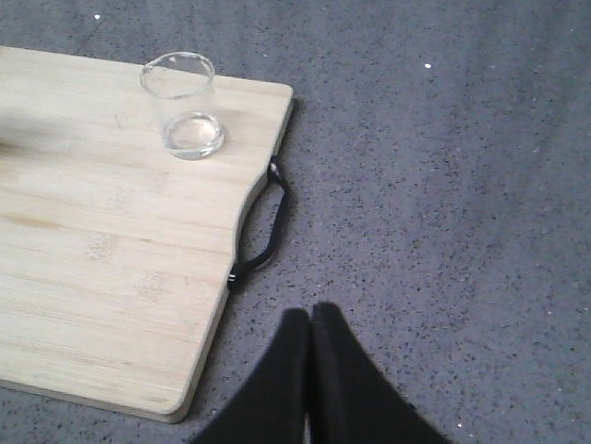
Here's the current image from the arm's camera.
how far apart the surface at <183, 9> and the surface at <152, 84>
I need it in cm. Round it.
~22 cm
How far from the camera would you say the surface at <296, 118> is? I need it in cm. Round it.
Depth: 44 cm.
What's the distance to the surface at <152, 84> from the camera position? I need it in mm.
The depth is 370 mm.
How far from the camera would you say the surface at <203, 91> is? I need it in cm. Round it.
It's about 35 cm away.
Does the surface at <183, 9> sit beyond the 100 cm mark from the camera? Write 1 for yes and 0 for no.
0
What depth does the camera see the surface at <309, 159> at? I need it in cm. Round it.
I'd estimate 41 cm.
